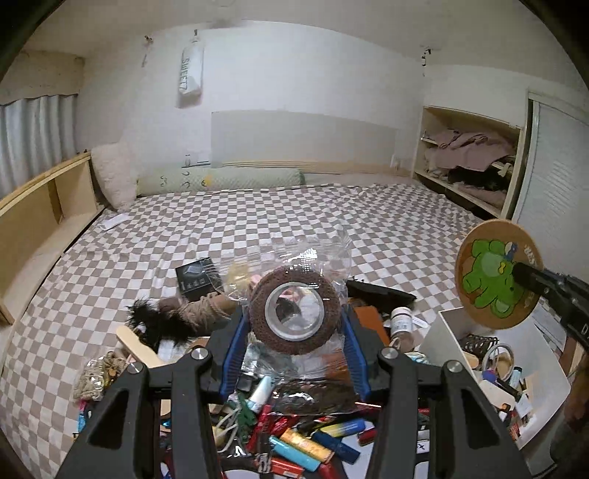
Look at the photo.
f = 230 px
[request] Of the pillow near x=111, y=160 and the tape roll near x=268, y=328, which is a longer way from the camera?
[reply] pillow
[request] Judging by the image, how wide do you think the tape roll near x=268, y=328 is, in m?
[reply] 0.044
